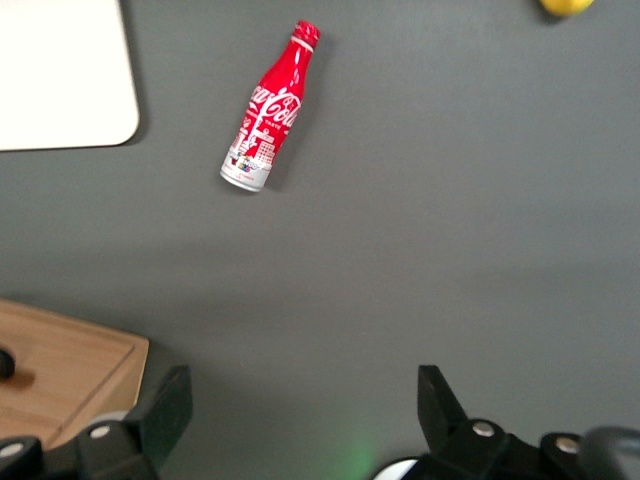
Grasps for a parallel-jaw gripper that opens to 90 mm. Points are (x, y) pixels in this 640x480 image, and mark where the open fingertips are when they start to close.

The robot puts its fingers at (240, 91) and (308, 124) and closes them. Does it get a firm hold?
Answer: Yes

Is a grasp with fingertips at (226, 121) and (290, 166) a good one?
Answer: Yes

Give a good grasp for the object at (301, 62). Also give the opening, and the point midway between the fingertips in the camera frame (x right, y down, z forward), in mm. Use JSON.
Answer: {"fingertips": [[245, 92], [303, 123]], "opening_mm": 72, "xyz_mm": [-56, -149, 431]}

